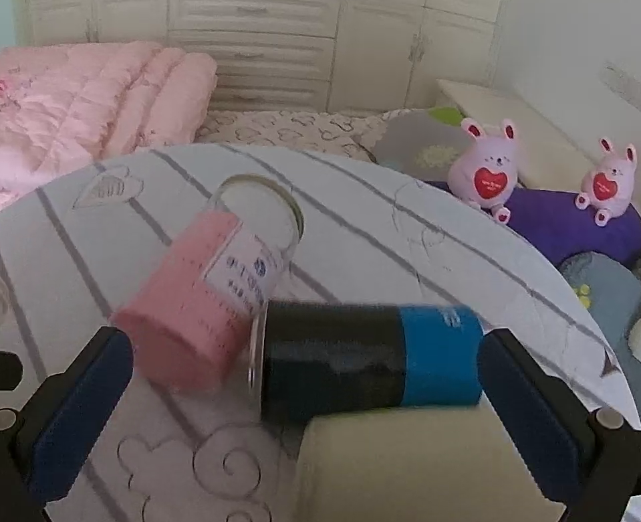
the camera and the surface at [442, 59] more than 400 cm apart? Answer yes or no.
no

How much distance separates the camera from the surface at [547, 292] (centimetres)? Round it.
Somewhere near 31 cm.

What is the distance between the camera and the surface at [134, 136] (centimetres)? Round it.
85 cm.

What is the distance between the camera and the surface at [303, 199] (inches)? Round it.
Estimated at 14 in.

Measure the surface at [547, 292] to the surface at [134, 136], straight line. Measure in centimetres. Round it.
The distance is about 88 cm.

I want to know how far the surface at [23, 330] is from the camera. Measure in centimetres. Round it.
Roughly 22 cm from the viewpoint.

